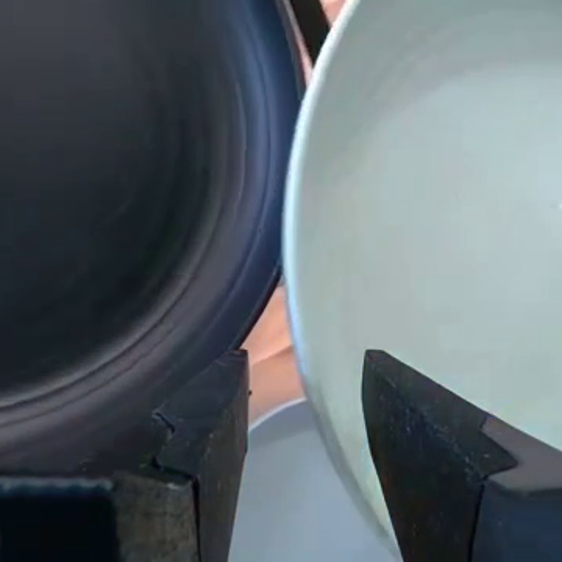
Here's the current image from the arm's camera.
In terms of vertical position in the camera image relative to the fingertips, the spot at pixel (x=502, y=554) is further down.
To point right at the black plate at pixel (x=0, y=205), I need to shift 8.8 cm left and 2.7 cm up.
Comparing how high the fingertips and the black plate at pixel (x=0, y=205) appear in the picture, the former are lower.
